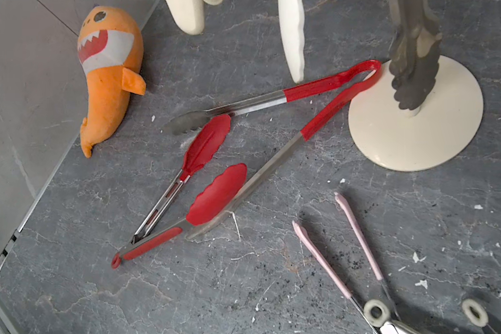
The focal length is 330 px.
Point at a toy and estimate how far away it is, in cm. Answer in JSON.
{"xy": [110, 48], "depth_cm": 50.6}
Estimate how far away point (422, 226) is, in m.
0.338
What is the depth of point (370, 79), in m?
0.388
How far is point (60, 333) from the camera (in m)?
0.479
